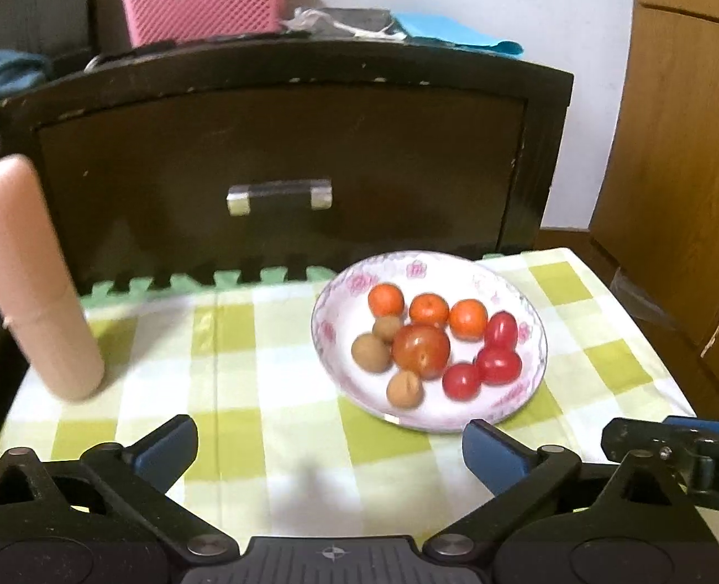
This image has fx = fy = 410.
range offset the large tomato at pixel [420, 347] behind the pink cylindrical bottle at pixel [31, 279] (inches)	3.3
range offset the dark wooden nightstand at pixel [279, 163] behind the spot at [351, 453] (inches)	3.3
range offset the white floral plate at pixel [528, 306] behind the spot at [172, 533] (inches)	10.5
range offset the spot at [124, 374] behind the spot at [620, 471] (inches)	8.6
